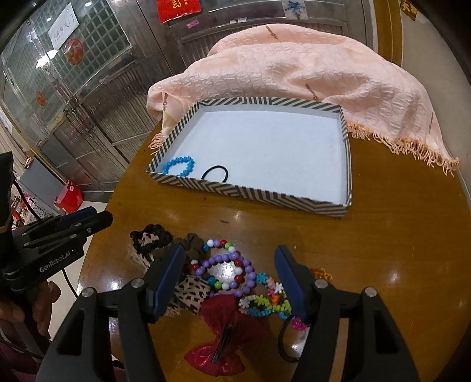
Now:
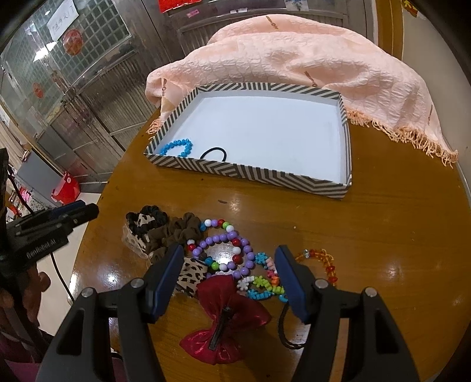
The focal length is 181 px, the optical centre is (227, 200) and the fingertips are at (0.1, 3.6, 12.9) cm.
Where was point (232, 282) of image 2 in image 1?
[234, 300]
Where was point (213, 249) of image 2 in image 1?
[216, 269]
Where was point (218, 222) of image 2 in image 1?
[220, 242]
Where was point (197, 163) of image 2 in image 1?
[200, 183]
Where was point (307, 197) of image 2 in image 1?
[307, 217]
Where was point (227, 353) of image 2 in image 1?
[229, 366]
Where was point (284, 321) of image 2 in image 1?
[284, 337]
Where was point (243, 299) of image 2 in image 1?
[244, 316]
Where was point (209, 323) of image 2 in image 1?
[212, 338]
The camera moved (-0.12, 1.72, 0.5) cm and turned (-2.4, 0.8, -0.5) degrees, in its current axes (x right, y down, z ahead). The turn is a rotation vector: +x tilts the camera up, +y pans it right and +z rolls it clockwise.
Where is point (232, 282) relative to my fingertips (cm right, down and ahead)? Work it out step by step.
Same point in image 1: (234, 300)
Lens distortion: too large to triangulate
Depth ≈ 17.3 cm
Right of the camera ≈ 0.4 cm
Down from the camera ≈ 8.4 cm
From the fingertips = (right, down, depth) - fingertips = (0.4, 8.4, 17.3) - (0.1, 3.6, 12.9) = (0.3, 4.8, 4.4) cm
Is that point where the fingertips would close? no
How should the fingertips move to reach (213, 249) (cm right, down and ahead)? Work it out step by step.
Same point in image 1: (216, 269)
Lens distortion: too large to triangulate
Depth ≈ 21.4 cm
Right of the camera ≈ -1.7 cm
Down from the camera ≈ 6.0 cm
From the fingertips = (right, down, depth) - fingertips = (-1.7, 6.0, 21.4) - (0.1, 3.6, 12.9) = (-1.8, 2.4, 8.5) cm
Is that point where the fingertips would close? no
